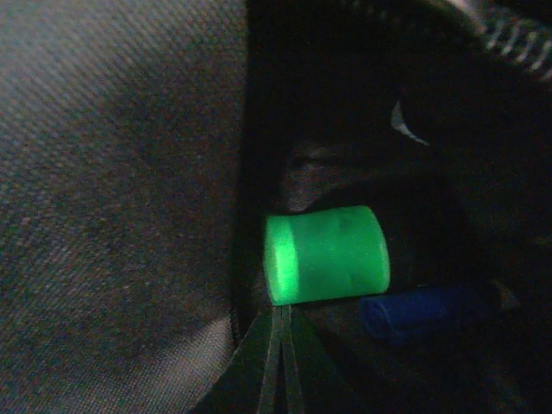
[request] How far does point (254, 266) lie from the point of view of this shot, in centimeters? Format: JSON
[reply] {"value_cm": 11.3}
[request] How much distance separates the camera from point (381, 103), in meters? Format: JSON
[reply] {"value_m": 0.109}
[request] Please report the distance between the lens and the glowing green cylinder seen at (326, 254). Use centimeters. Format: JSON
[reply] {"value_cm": 10.1}
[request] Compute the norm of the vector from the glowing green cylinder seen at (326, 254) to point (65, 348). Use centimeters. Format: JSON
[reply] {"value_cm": 7.3}
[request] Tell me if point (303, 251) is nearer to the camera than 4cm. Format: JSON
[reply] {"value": false}
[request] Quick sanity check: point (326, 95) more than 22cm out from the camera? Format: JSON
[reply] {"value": false}
